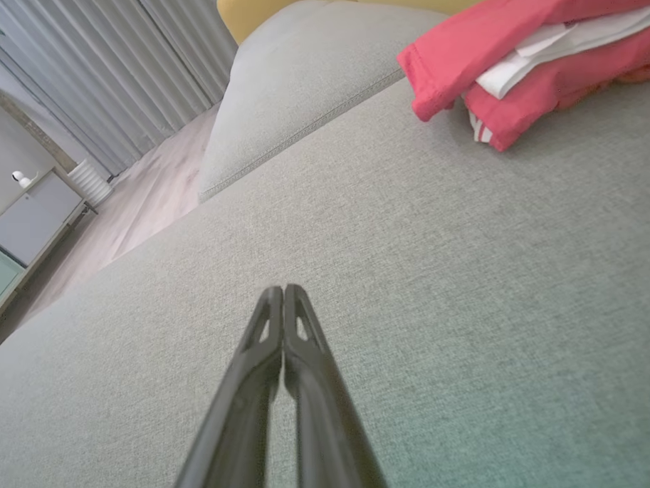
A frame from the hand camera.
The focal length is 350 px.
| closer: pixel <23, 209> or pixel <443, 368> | pixel <443, 368> |
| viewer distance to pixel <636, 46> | 19.7 cm |
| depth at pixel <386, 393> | 15.6 cm |
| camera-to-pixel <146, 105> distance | 339.7 cm |
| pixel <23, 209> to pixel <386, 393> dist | 287.5 cm |
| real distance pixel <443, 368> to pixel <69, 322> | 42.2 cm |
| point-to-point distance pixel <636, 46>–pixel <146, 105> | 396.2 cm |
